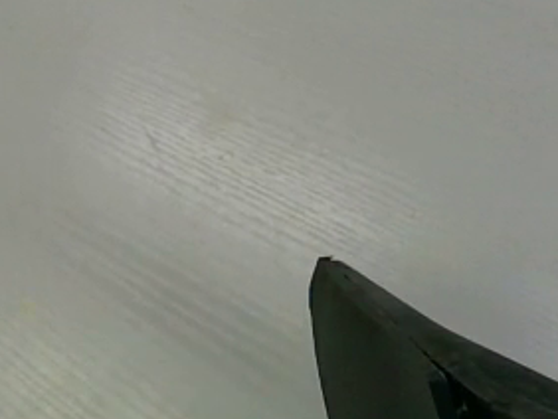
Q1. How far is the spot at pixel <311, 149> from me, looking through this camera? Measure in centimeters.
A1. about 28.7cm

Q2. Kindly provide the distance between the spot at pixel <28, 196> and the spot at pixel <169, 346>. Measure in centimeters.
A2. about 8.6cm

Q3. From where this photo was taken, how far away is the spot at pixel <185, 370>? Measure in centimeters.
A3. about 28.0cm

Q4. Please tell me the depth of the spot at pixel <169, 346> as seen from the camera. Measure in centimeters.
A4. about 28.3cm

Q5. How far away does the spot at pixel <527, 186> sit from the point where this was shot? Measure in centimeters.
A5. about 27.0cm

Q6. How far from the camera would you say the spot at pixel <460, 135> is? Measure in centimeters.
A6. about 27.8cm

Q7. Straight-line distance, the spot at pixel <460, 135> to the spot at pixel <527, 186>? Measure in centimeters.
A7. about 2.7cm

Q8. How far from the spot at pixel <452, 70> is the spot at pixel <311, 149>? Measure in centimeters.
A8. about 5.5cm

